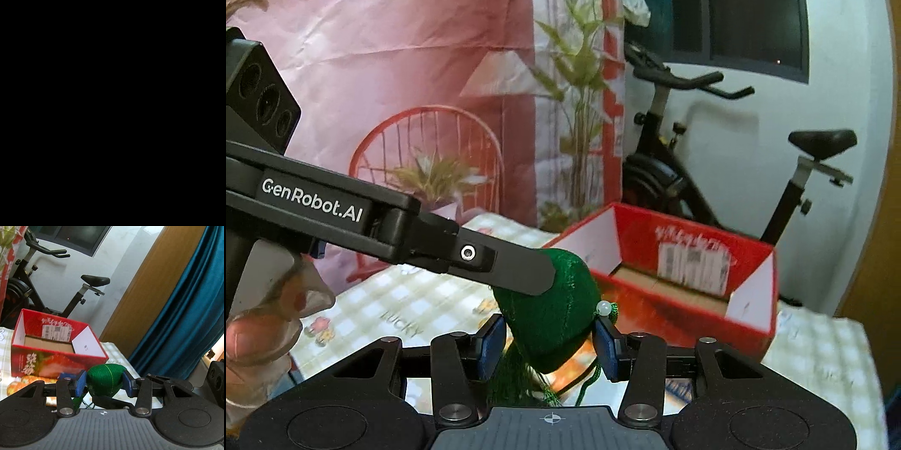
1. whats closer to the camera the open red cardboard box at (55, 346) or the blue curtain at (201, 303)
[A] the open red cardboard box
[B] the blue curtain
A
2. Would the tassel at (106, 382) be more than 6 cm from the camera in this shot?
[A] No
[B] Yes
B
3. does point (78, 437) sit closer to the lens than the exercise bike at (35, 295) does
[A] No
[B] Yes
B
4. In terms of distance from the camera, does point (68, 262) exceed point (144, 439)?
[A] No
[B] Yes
B
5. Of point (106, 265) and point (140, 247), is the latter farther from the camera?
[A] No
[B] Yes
A
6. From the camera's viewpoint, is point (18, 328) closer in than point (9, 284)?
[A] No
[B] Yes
B
